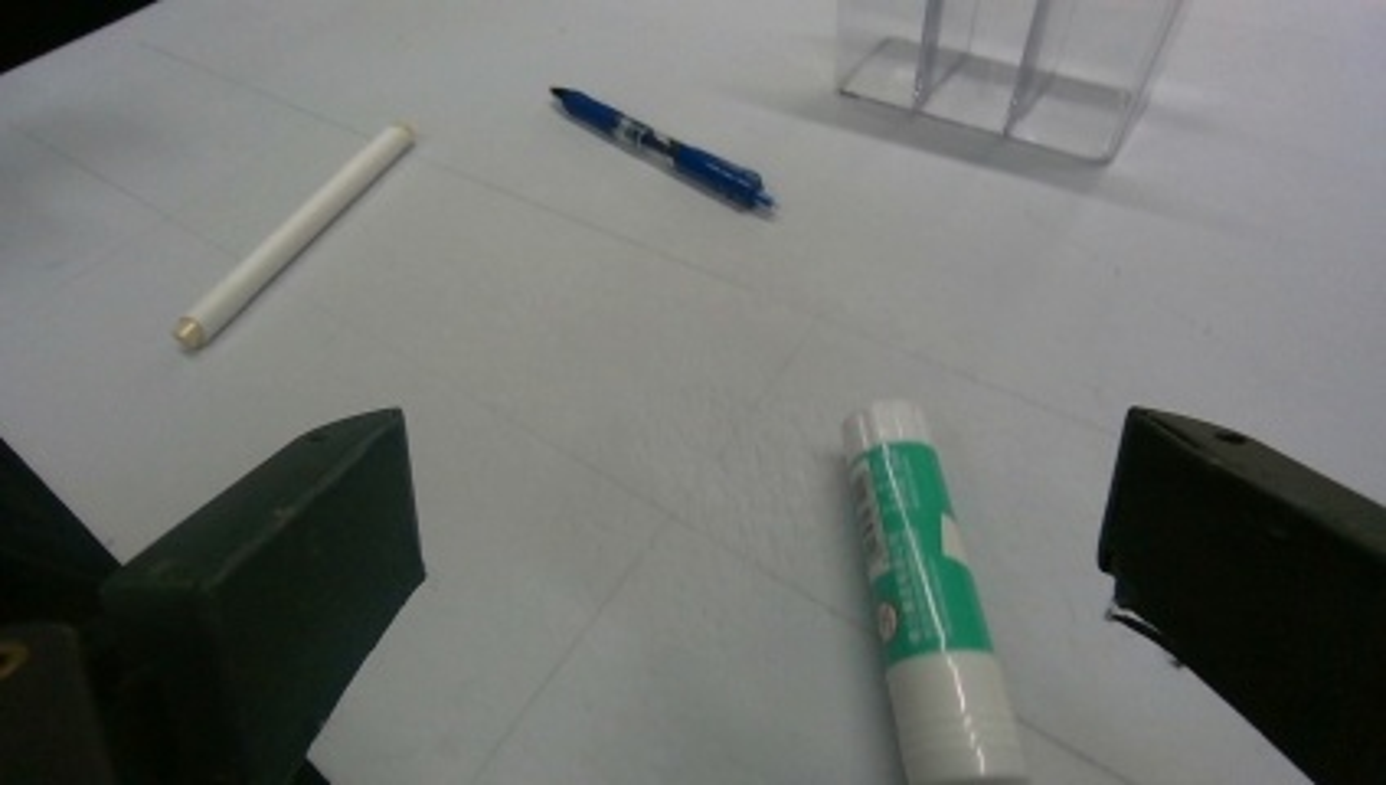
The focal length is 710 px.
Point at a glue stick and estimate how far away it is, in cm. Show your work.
Pixel: (926, 603)
Endpoints: (873, 612), (975, 586)
Apparent size = √((975 − 873)² + (612 − 586)²) = 105 px
Real size ≈ 2.5 cm
Depth = focal length × real size ÷ apparent size = 710 × 2.5 ÷ 105 = 16.9 cm
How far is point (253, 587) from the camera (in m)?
0.060
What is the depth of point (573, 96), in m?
0.348
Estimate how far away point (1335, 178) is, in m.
0.269
